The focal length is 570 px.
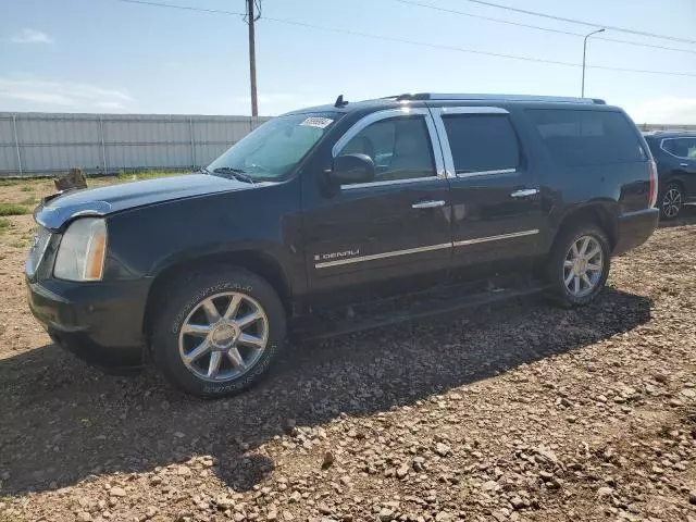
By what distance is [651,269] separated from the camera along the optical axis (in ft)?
22.7

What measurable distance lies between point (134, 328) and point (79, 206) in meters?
0.84

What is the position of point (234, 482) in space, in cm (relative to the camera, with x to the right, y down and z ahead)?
(-56, 110, 282)

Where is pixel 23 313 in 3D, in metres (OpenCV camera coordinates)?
(-3.05, 0.50, 5.34)

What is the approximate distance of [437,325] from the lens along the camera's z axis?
4.99 metres

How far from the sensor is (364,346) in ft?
14.9

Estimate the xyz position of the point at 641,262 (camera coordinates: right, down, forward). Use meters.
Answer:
(3.77, 0.02, 7.30)

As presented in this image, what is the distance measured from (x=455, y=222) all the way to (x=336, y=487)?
241 centimetres

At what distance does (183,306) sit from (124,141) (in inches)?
980

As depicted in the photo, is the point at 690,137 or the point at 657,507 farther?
the point at 690,137

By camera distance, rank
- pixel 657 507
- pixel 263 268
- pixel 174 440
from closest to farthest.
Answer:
1. pixel 657 507
2. pixel 174 440
3. pixel 263 268

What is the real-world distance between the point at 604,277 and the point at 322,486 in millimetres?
4024

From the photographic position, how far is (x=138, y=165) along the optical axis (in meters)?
26.2

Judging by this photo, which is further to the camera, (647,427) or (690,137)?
(690,137)

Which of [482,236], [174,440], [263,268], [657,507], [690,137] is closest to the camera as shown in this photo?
[657,507]

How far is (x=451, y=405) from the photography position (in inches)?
141

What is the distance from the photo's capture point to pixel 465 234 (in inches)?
180

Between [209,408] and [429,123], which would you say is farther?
[429,123]

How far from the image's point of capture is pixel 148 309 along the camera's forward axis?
3.53 metres

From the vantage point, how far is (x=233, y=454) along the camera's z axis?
307 cm

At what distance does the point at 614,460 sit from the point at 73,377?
137 inches

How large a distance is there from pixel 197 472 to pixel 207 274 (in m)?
1.21

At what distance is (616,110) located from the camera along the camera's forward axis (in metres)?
5.81
